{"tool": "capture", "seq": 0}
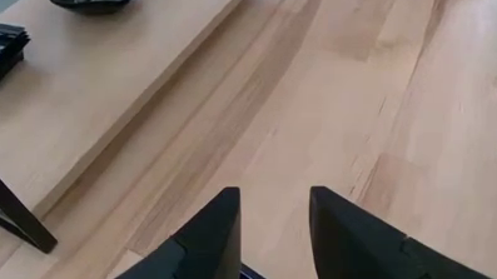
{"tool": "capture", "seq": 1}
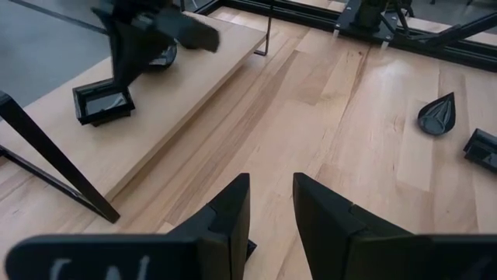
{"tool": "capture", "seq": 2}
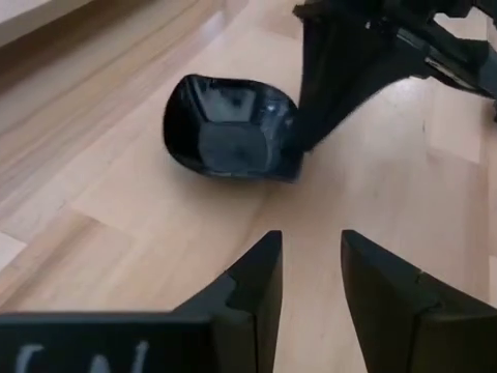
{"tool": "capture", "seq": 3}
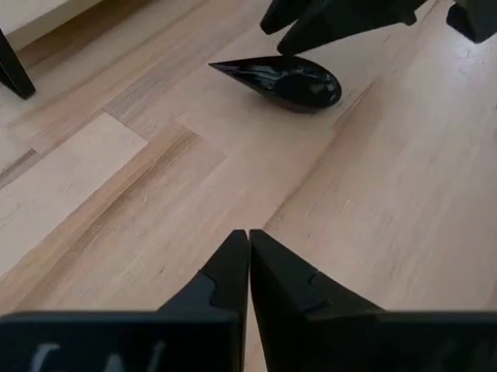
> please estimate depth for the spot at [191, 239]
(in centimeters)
19.3 cm
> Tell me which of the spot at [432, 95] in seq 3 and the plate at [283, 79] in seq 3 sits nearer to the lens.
the plate at [283, 79] in seq 3
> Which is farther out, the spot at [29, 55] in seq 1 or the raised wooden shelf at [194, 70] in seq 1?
the spot at [29, 55] in seq 1
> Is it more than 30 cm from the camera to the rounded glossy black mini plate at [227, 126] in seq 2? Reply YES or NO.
NO
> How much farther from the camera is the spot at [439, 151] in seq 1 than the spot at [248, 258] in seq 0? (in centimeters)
8.0 cm
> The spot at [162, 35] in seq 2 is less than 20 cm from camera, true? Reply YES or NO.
NO
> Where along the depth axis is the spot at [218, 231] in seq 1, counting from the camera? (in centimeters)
6.0 cm
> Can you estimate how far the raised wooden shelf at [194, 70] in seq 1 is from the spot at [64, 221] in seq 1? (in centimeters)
26.0 cm
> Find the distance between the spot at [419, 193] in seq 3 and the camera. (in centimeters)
23.2 cm
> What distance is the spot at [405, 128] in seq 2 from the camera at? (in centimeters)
25.5 cm
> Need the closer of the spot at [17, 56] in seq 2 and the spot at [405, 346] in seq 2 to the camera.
the spot at [405, 346] in seq 2
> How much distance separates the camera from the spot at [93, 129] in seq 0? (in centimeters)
29.6 cm
